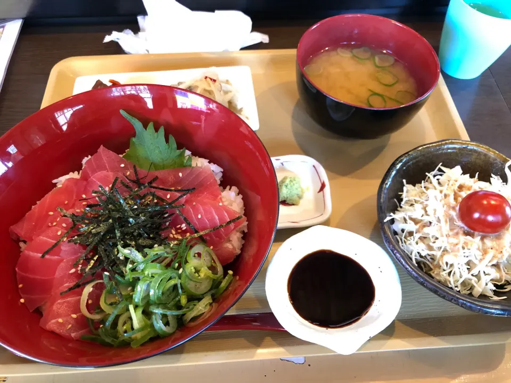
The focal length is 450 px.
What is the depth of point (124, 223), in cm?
27.4
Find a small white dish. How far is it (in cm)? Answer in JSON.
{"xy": [183, 75], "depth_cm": 40.1}
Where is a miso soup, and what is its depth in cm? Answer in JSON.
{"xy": [362, 77], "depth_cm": 37.8}
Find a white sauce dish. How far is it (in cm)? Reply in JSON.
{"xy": [363, 260], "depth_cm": 30.2}
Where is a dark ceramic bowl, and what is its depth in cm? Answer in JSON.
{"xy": [370, 38], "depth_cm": 38.3}
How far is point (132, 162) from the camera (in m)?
0.309
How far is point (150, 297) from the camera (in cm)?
25.5
